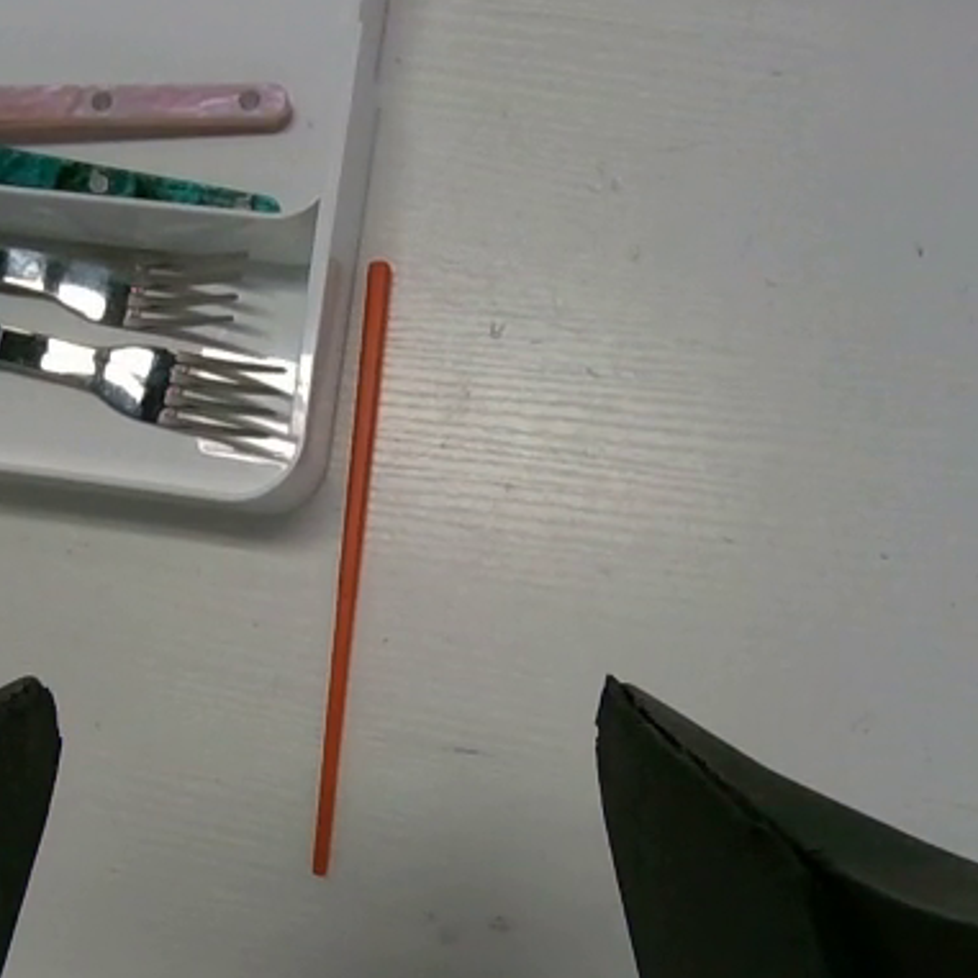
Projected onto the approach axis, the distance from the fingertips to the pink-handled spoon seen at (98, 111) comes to 0.230 m.
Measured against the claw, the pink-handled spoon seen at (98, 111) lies left.
